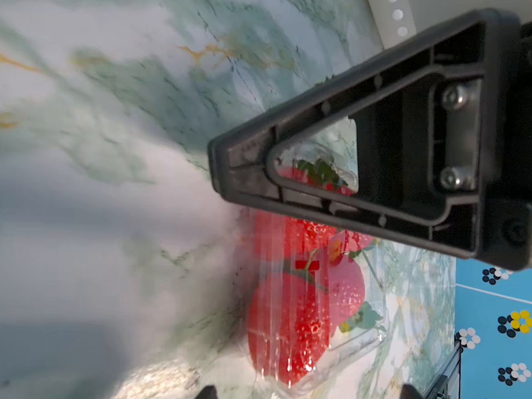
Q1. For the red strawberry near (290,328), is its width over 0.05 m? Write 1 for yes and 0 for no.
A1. 0

